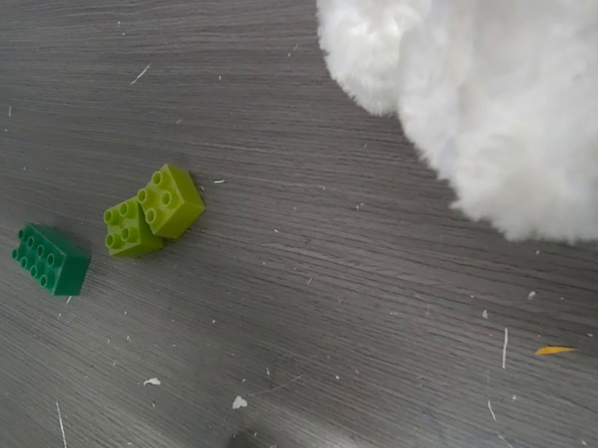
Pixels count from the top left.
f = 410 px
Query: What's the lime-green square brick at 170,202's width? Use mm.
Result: Just about 38 millimeters.
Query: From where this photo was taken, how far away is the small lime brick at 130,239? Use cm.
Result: Somewhere near 27.3 centimeters.
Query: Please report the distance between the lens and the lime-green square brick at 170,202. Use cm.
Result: About 26.0 centimeters.
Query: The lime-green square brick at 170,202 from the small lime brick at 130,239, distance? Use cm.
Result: Best guess: 4.1 centimeters.
